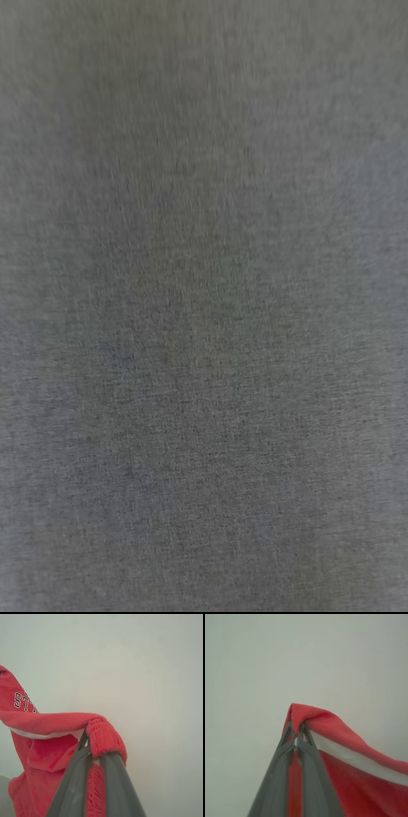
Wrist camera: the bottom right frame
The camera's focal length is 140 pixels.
Calculate the distance from the spot at column 281, row 646 to the spot at column 265, row 638.
A: 0.05 m
B: 0.10 m
C: 0.01 m
D: 0.02 m
=> A: 0.05 m
Calculate the distance from the spot at column 239, row 669 to the spot at column 271, row 660.
A: 0.02 m
B: 0.09 m
C: 0.03 m
D: 0.06 m
=> B: 0.09 m
Calculate the distance from the spot at column 222, row 738 to the spot at column 225, row 780.
A: 0.23 m
B: 0.11 m
=> B: 0.11 m
